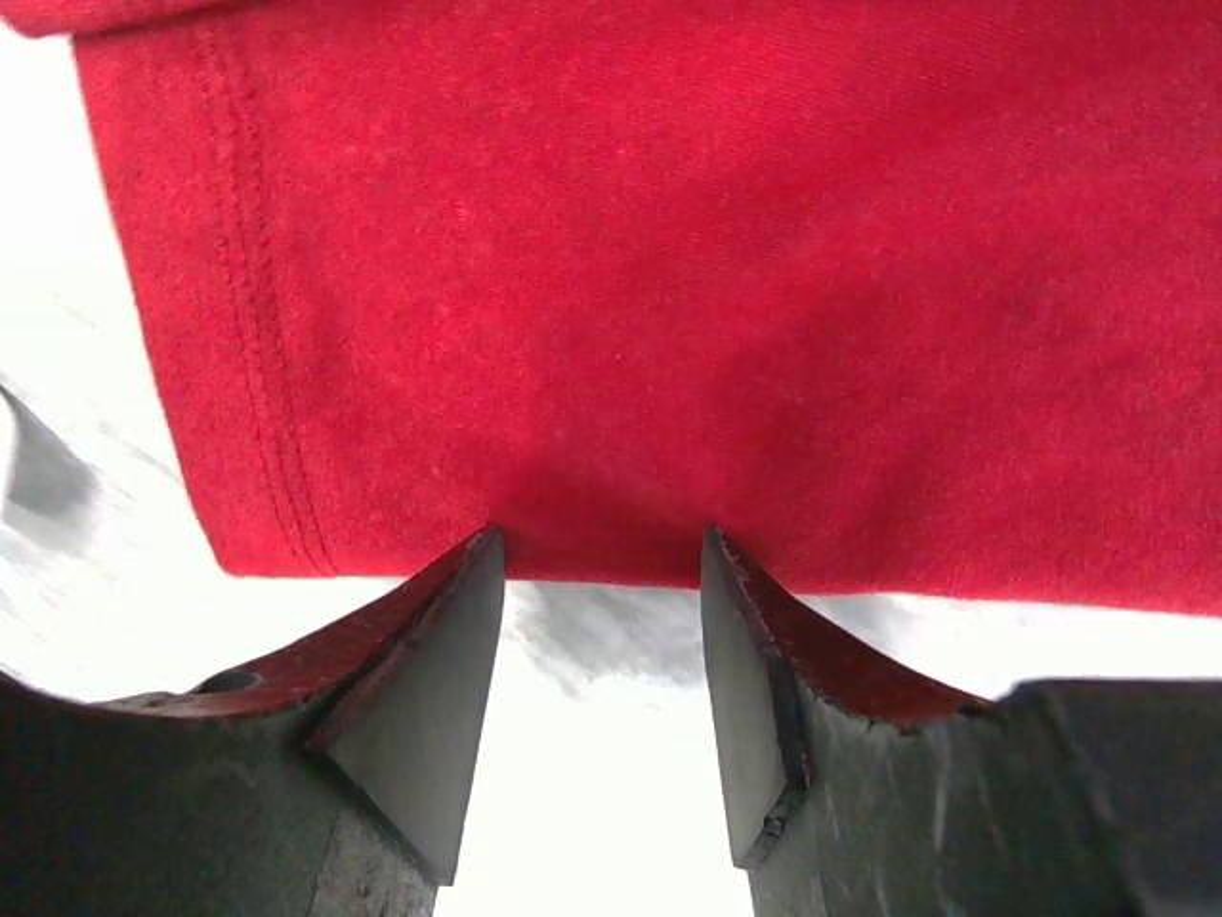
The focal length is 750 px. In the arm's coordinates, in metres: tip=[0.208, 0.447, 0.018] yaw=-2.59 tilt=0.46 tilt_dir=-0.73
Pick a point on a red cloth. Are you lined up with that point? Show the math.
Red cloth: pixel (837, 281)
Where the gripper would land: (600, 546)
Error right in the image ≈ 0.041 m
Error up in the image ≈ 0.053 m
Image right, in the arm's axes = (cos(yaw), sin(yaw)) = (cos(-2.59), sin(-2.59)) = (-0.852, -0.524)
Image up, in the arm's axes = (-sin(yaw), cos(yaw)) = (0.524, -0.852)
Move = error right × image right + error up × image up = 0.041 × (-0.852, -0.524) + 0.053 × (0.524, -0.852) = (-0.007, -0.067) m
New position = tip + move = (0.208, 0.447) + (-0.007, -0.067) = (0.201, 0.380) m
Distance to move = √((-0.007)² + (-0.067)²) = 0.067 m
Lined up (within 0.02 m)? 0.067 ≥ 0.02, so no
